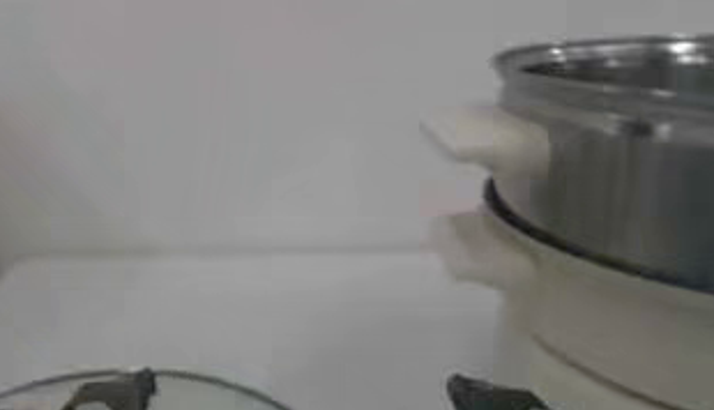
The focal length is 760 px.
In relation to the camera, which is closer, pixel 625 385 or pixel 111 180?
pixel 625 385

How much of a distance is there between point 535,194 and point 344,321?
10.70 inches

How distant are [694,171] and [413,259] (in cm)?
42.6

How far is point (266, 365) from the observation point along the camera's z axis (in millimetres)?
543

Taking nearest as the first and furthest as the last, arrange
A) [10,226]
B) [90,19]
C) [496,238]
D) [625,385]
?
[625,385] → [496,238] → [90,19] → [10,226]

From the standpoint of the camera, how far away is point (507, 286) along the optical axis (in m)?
0.387

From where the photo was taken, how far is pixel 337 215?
2.440 feet

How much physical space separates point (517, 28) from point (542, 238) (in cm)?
37.9

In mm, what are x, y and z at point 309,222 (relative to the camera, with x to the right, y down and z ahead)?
(-48, 17, 744)

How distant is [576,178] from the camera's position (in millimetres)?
345

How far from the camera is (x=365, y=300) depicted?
0.637m

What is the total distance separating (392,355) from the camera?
1.830ft

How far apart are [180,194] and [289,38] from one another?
0.607ft

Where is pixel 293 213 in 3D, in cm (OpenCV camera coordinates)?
(-6.4, 0.8, 74.2)

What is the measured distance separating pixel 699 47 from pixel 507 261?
0.236m

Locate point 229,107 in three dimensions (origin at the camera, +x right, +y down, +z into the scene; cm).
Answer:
(-12.2, -9.2, 70.8)

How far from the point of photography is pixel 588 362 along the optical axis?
0.365 metres

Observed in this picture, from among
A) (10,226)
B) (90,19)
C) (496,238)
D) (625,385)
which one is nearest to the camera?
(625,385)

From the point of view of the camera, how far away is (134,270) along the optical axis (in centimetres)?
69.2

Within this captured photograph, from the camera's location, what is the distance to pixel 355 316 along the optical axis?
611 millimetres

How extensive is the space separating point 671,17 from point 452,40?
192 millimetres

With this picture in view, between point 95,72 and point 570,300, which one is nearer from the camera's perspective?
point 570,300
